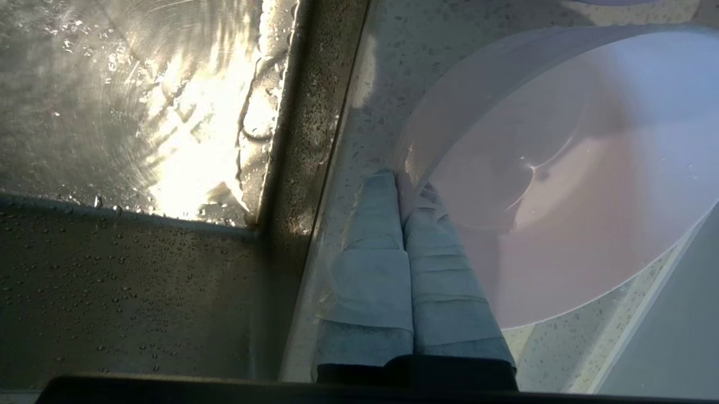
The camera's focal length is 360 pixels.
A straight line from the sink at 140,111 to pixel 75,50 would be 0.07 m long.
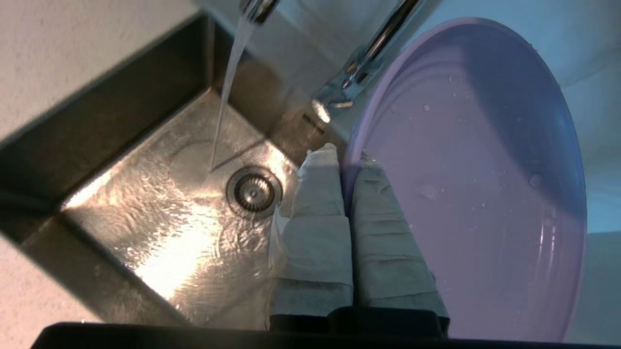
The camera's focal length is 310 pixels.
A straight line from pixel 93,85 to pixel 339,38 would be 0.38 m long.
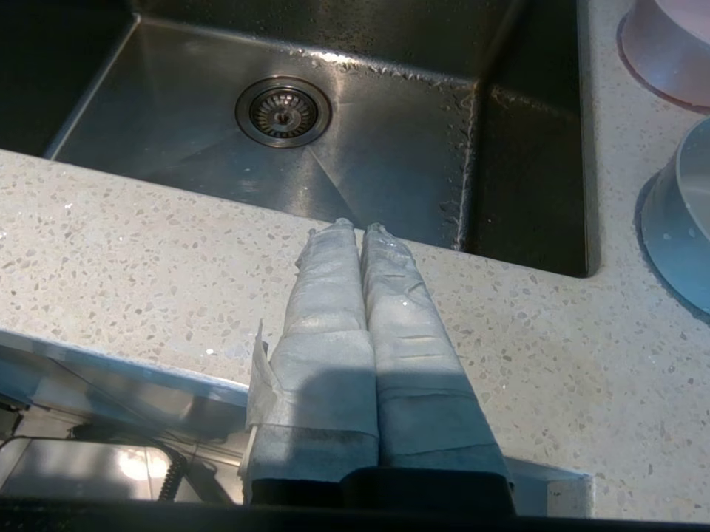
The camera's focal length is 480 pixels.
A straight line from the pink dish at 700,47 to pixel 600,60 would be 0.06 m long.
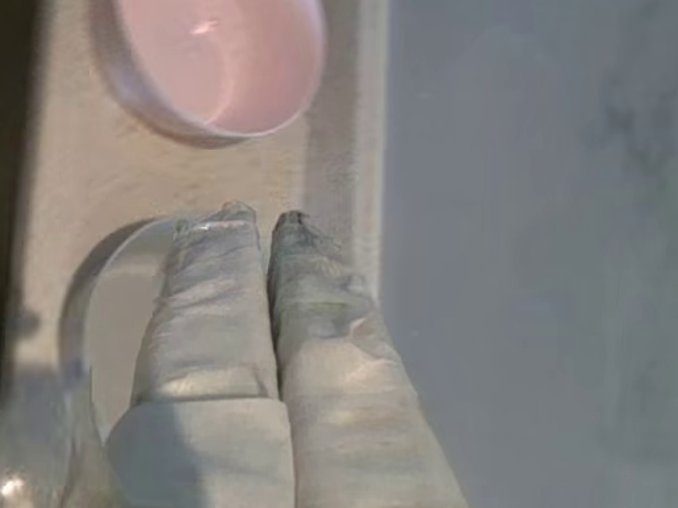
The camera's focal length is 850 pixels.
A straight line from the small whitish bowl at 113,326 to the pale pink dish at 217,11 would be 0.18 m long.
